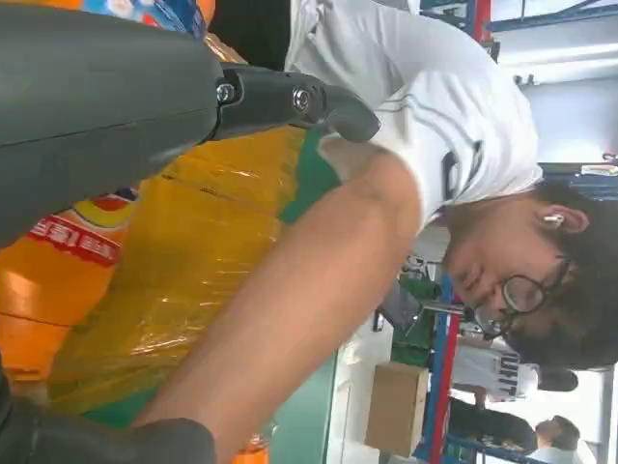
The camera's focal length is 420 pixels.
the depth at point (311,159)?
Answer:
Looks like 24.7 in.
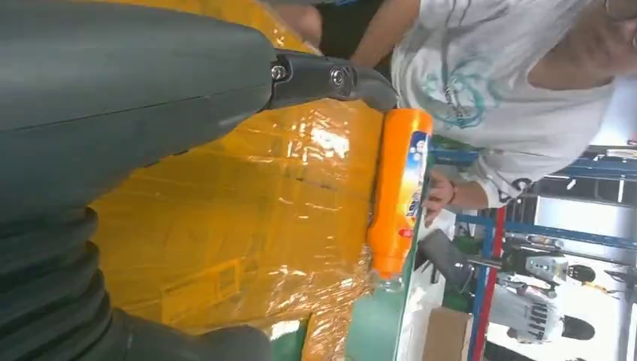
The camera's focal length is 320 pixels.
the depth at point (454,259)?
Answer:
Looks like 35.9 in.
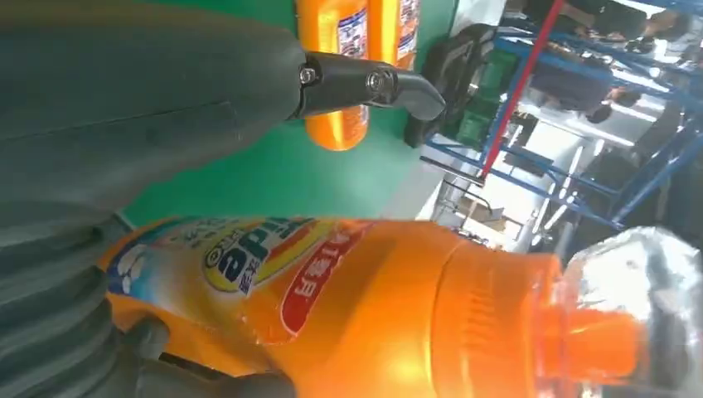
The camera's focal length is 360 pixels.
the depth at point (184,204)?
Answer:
Looks like 12.7 in.
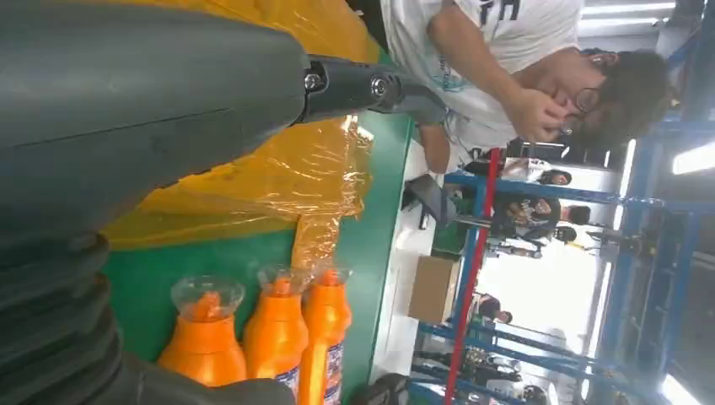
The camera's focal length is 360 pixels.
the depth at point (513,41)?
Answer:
Looks like 31.0 in.
